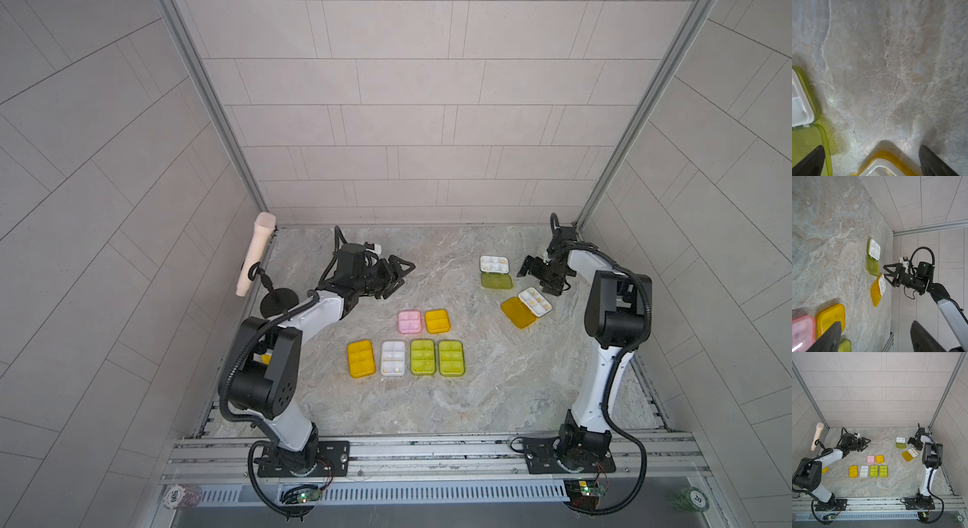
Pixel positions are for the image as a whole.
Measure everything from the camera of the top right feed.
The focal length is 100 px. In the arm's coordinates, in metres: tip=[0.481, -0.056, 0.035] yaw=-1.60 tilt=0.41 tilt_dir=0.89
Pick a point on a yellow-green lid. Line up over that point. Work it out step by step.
Yellow-green lid: at (802, 145)
Where the gripper would land: (876, 136)
Gap right in the picture ≈ -0.118 m
Gap up in the picture ≈ -0.037 m
Picture right, in the arm's axes = (cos(yaw), sin(yaw)) = (cos(-1.60), sin(-1.60)) = (-0.029, -1.000)
Picture up, in the arm's axes = (-sin(yaw), cos(yaw)) = (1.000, -0.029)
Move = gap right × picture right + gap up × picture up = -0.118 × (-0.029, -1.000) + (-0.037) × (1.000, -0.029) = (-0.034, 0.119) m
Target = tip + move = (0.481, -0.056) + (-0.034, 0.119) = (0.447, 0.063) m
Distance to move = √((-0.034)² + 0.119²) = 0.124 m
Lined up to begin with (within 0.02 m)? 0.124 ≥ 0.02, so no
